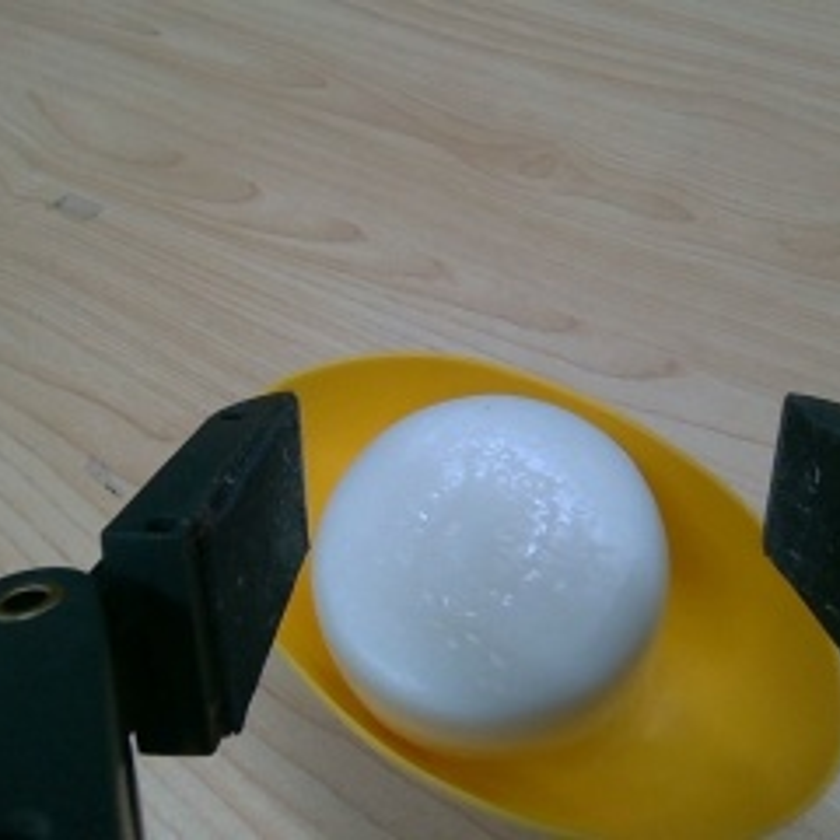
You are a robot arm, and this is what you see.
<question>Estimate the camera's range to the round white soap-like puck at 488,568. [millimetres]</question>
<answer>130 mm.</answer>
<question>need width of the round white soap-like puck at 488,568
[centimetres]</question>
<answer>6.2 cm.</answer>
